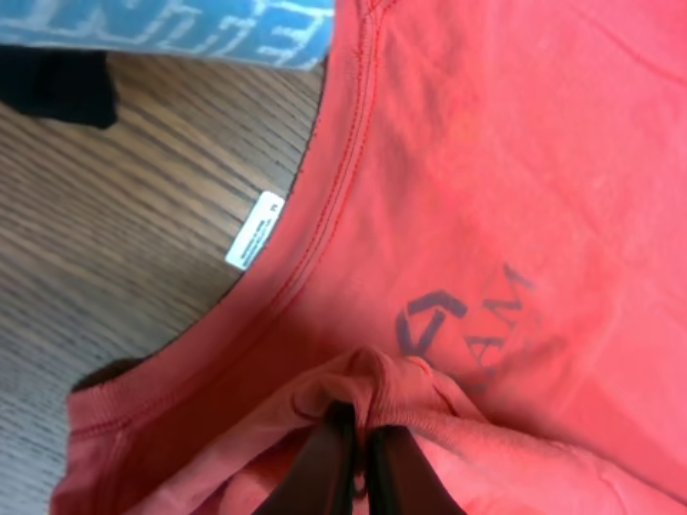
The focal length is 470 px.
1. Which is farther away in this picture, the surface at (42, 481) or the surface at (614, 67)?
The surface at (614, 67) is farther.
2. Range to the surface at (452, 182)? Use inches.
It's 8.2 inches away.
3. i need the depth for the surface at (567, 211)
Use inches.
Looks like 8.9 inches.
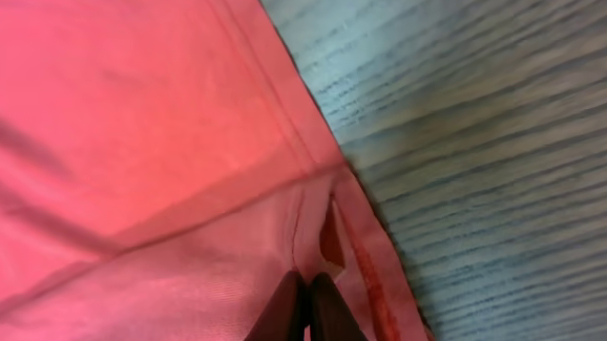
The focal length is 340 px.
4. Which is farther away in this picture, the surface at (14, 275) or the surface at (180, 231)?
The surface at (14, 275) is farther.
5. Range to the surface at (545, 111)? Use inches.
It's 4.8 inches away.
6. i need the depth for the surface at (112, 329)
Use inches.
Looks like 7.7 inches.
